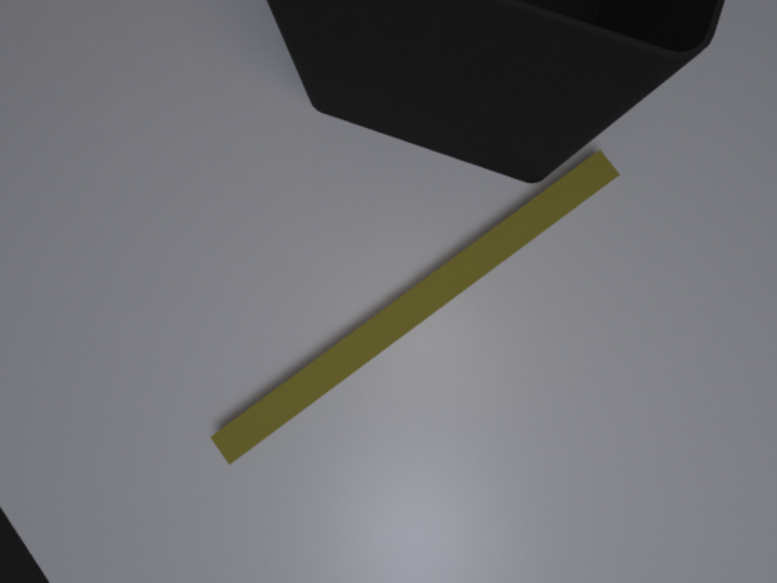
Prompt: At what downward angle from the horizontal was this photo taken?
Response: 89°

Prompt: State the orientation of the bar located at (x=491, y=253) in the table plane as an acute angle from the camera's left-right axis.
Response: 36°

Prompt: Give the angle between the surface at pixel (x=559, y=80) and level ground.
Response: 90°

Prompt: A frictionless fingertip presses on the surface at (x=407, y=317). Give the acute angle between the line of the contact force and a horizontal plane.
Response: 90°

